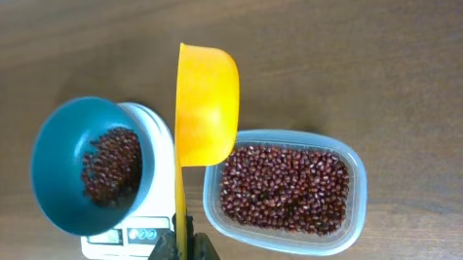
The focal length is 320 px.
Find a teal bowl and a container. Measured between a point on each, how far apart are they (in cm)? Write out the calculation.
Teal bowl: pixel (87, 116), depth: about 42.8 cm
Container: pixel (284, 241), depth: about 32.0 cm
Offset across the image: about 26.9 cm
Depth offset = 42.8 - 32.0 = 10.8 cm
Total distance = sqrt(offset across the image^2 + depth offset^2) = sqrt(26.9^2 + 10.8^2) = 29.0 cm
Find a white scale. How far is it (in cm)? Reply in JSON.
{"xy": [126, 243], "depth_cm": 44.2}
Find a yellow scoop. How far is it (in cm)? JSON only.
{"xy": [218, 114], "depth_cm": 12.6}
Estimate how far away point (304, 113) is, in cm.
39.5
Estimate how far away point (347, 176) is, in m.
0.329
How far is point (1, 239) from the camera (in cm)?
55.0
